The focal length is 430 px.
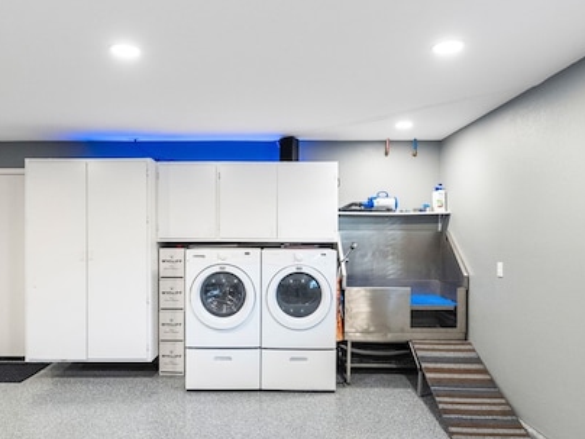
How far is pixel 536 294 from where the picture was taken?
289 cm

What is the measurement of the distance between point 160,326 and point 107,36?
9.10ft

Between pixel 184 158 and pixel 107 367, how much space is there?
2.35 m

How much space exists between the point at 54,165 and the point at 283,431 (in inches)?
120

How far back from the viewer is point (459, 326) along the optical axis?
3.92 meters

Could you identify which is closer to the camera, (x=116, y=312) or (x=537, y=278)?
(x=537, y=278)

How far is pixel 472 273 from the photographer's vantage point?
3864mm

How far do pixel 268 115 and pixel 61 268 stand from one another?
2.35 metres

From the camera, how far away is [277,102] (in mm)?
3274

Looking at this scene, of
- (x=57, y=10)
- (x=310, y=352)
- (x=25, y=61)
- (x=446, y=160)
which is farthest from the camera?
(x=446, y=160)

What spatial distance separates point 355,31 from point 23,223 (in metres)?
4.05

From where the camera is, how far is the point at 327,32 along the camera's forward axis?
84.5 inches

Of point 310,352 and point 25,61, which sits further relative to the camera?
point 310,352

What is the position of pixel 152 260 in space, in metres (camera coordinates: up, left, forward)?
(-0.39, 1.33, 3.95)

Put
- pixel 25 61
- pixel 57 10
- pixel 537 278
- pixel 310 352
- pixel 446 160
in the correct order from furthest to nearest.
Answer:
pixel 446 160 → pixel 310 352 → pixel 537 278 → pixel 25 61 → pixel 57 10

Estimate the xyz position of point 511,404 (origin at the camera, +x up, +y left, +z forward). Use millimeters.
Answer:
(-1355, -1586, 3159)

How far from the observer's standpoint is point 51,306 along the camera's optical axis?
12.5ft

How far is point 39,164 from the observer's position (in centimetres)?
385

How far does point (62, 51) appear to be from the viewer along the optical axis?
228 centimetres

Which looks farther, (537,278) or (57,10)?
(537,278)

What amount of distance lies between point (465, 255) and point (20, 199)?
14.9 feet

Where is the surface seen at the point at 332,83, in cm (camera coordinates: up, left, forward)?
(89, -25, 288)

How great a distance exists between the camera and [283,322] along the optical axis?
3.74 m
